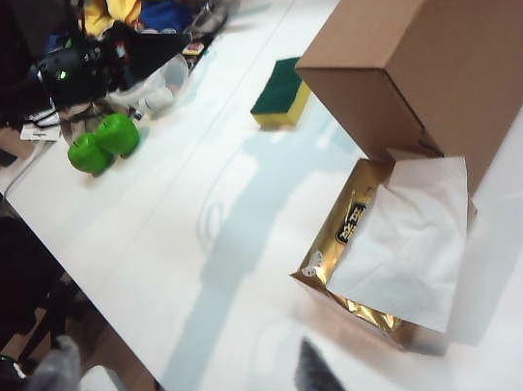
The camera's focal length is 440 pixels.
### How should I move, left or right, to get my gripper in line with the brown cardboard box at <421, 62>?
a) left
b) right
b

### how far in front of the tool tip is the tissue pack at <317, 266>, along the approach
a) 216 millimeters
b) 103 millimeters
a

### What's the approach distance from the fingertips to the brown cardboard box at <421, 62>?
a) 525 millimeters
b) 244 millimeters
c) 1127 millimeters
b

### Relative to the gripper, how far over to the left or right is the tissue pack at <317, 266>?
a) left by 77 millimeters
b) right by 77 millimeters
b

